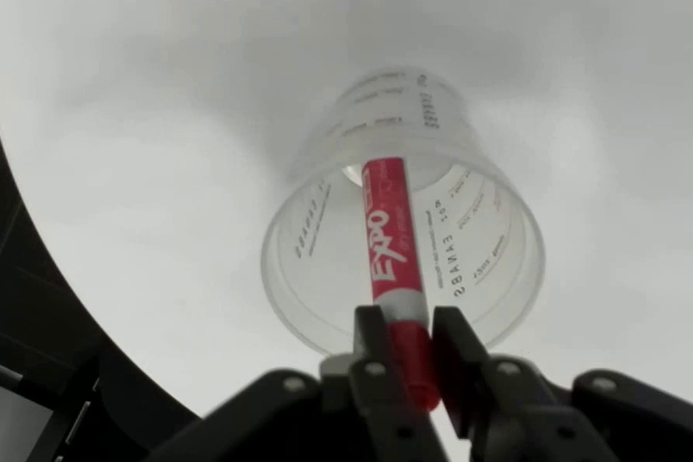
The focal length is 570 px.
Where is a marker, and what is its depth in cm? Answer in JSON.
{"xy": [394, 233], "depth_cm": 19.0}
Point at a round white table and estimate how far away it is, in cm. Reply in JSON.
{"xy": [149, 233], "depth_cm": 32.5}
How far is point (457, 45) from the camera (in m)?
0.246
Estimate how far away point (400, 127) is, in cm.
19.5
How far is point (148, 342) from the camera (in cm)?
38.5
